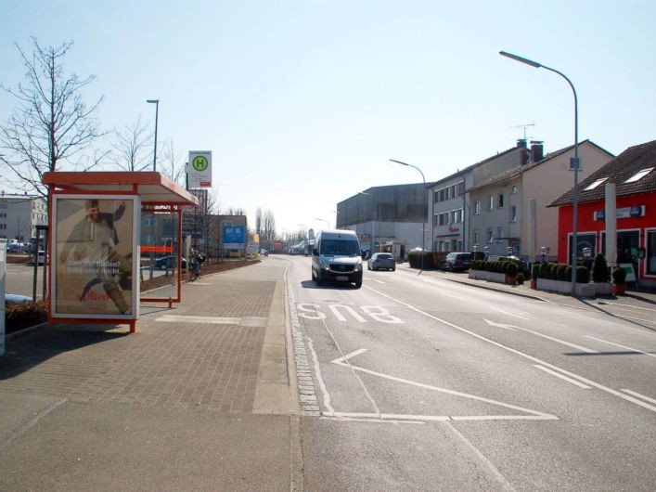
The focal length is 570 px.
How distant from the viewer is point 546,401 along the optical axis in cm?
657

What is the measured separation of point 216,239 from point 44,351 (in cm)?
4663

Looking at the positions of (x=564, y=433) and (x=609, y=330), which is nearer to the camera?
(x=564, y=433)

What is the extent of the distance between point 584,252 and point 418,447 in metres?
28.6

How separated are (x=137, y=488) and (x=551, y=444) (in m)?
3.52

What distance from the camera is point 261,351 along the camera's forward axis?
344 inches

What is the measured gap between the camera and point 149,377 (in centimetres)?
671

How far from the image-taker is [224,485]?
3.85 meters

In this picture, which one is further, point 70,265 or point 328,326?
point 328,326

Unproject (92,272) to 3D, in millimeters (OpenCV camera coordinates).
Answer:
(-4033, 453, 9625)

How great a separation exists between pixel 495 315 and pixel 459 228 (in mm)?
45682

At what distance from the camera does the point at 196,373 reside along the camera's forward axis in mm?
7022

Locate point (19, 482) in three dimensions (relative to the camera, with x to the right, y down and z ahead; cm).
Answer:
(-205, 157, 374)

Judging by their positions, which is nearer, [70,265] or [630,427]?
[630,427]

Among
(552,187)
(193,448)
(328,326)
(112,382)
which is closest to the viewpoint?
(193,448)

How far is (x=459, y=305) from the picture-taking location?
18146mm

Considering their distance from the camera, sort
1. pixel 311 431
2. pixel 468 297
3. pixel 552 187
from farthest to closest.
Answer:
pixel 552 187 > pixel 468 297 > pixel 311 431

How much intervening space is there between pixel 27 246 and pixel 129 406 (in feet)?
223

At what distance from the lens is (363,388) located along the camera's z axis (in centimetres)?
706

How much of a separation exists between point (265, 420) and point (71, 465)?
178 cm

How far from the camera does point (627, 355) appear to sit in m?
9.79

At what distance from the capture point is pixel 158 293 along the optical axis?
17342 millimetres

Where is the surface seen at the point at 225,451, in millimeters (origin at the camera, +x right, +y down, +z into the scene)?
(-815, 1627, 4468)
